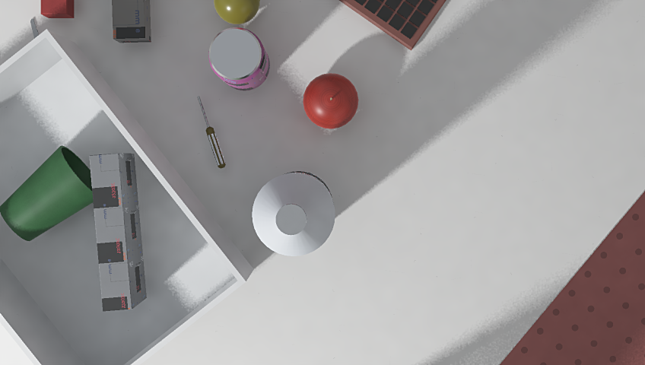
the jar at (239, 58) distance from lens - 103.1cm
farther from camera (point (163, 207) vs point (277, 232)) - point (163, 207)
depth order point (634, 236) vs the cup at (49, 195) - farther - point (634, 236)
